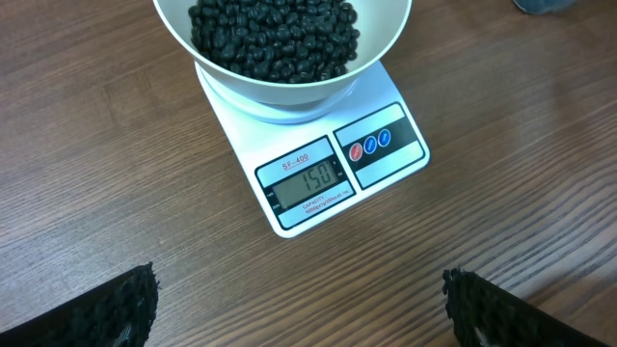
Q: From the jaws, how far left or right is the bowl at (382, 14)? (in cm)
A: right by 5.5
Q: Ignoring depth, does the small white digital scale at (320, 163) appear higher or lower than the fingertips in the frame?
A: higher
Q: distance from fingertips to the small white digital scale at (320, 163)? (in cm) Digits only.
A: 16.8
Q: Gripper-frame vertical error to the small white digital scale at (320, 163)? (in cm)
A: down by 3.3
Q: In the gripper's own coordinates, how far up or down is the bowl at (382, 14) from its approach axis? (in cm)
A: up by 7.7
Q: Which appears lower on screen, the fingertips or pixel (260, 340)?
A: pixel (260, 340)
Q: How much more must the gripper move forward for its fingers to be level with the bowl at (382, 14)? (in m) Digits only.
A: 0.192
